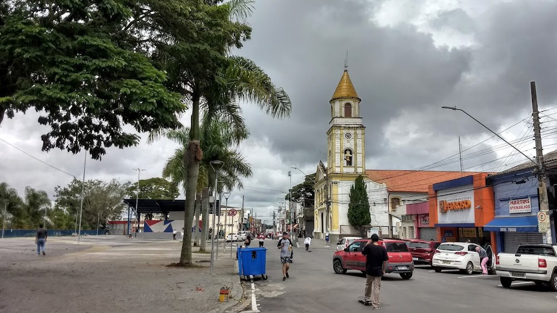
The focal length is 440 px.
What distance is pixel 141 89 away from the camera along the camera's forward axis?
11.3 meters

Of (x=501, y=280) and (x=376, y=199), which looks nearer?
(x=501, y=280)

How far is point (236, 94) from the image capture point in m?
18.3

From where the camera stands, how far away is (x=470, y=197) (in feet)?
98.6

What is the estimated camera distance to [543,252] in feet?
45.3

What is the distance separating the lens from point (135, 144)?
1498 cm

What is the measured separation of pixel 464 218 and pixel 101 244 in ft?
102

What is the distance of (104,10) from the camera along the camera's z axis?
11.5 meters

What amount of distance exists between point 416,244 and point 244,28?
1498cm

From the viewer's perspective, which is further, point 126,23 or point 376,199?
point 376,199

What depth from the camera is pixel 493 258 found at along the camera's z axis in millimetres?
19641

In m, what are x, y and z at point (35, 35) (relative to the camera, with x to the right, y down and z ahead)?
(-5.74, -2.86, 10.43)

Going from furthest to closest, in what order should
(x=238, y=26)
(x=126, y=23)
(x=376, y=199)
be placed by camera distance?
(x=376, y=199) → (x=238, y=26) → (x=126, y=23)

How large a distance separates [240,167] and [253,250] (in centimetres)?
1704

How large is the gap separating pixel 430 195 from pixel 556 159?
15000 mm

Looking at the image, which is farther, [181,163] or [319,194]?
[319,194]

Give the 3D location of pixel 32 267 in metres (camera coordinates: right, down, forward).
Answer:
(-9.00, 4.04, 16.14)

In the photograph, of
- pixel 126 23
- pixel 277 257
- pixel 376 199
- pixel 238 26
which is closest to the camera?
pixel 126 23

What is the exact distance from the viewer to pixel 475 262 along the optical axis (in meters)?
19.3

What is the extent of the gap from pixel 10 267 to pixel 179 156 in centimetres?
1547

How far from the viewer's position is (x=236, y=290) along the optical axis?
40.9ft

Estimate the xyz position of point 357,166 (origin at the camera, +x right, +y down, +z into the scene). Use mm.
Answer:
(10703, 1399, 60000)

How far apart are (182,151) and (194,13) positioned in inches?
693
